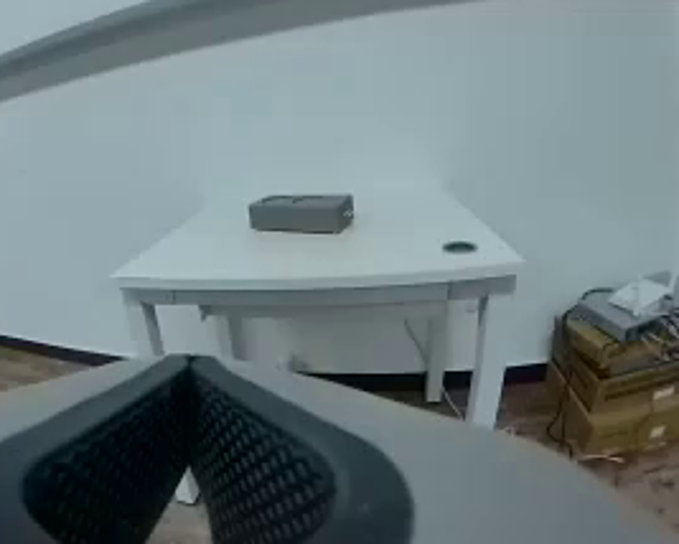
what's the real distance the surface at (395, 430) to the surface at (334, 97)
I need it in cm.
120.8
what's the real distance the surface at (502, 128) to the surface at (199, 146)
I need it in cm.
100.1
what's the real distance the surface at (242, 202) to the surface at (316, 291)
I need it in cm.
66.6
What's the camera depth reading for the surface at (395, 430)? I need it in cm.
8.4
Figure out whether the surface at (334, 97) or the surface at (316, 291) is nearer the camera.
surface at (316, 291)
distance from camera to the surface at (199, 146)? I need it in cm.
121.0
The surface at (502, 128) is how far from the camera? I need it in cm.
118.8
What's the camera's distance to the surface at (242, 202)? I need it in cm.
129.4
